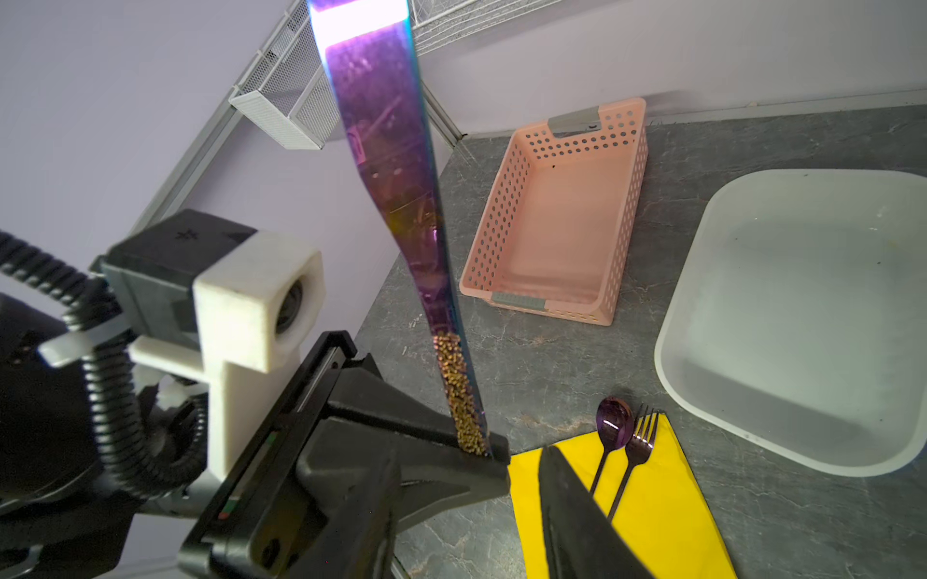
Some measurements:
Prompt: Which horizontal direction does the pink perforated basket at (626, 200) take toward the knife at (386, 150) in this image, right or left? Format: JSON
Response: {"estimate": "left"}

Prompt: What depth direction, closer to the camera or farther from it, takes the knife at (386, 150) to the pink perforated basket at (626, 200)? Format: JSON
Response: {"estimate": "farther"}

